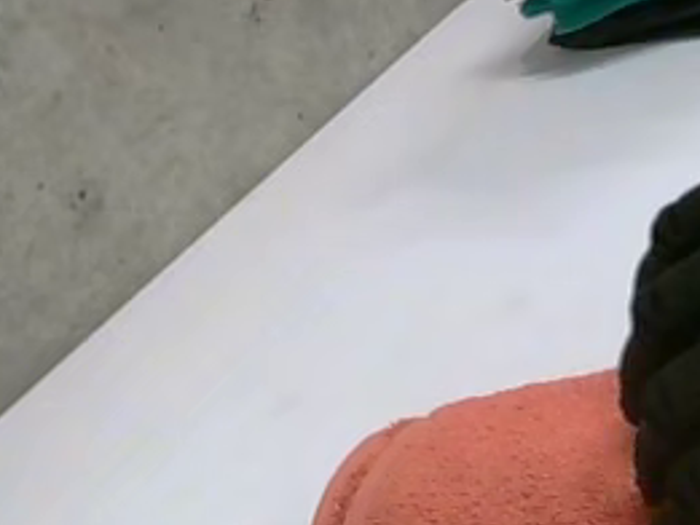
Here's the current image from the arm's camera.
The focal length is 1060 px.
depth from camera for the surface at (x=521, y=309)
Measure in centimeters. The estimated depth of the surface at (x=521, y=309) from the camera is 46.4 centimeters.
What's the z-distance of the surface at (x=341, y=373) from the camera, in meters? The estimated depth of the surface at (x=341, y=373) from the camera is 0.499 meters.
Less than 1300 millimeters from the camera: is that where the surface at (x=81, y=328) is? Yep
